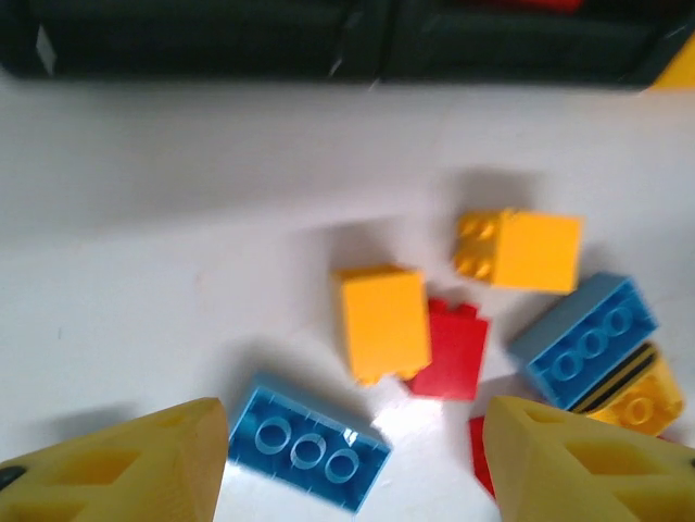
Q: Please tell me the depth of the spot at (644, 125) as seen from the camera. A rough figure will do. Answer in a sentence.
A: Seen from the camera, the spot at (644, 125) lies at a depth of 22 centimeters.
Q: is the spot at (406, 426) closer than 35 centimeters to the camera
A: yes
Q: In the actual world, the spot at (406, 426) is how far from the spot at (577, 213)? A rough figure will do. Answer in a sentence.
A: The distance from the spot at (406, 426) to the spot at (577, 213) is 13 centimeters.
